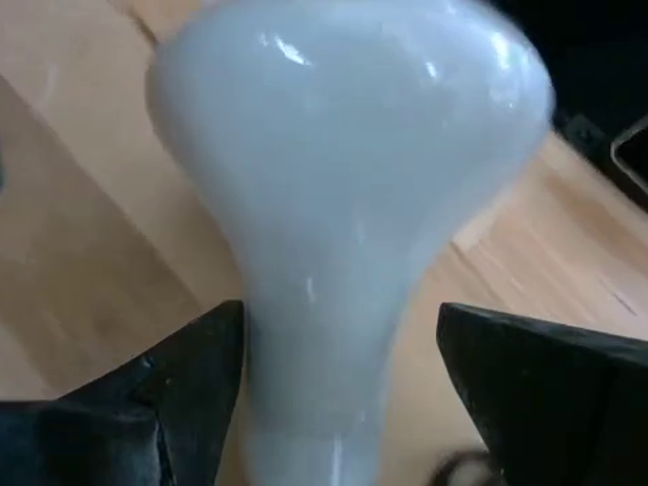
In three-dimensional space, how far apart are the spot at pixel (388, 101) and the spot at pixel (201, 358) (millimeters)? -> Roughly 87 millimeters in a straight line.
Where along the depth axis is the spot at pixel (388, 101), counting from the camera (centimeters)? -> Depth: 12.2 centimeters.
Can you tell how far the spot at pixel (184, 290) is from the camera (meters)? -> Close to 0.149 meters.
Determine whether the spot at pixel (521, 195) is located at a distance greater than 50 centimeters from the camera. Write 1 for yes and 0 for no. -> 0
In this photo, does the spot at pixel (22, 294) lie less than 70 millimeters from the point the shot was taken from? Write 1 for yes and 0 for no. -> 0
